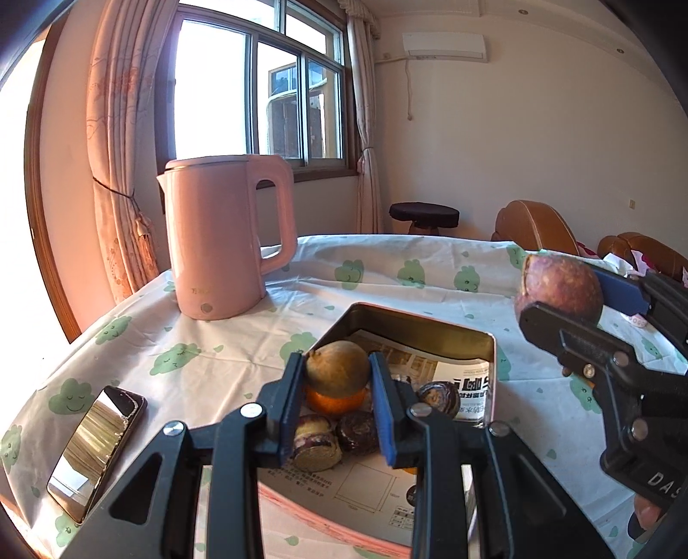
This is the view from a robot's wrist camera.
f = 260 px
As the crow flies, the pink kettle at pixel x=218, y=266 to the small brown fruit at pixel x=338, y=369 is twenty-six centimetres.
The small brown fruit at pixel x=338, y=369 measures three centimetres across.
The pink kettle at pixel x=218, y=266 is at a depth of thirty-one centimetres.
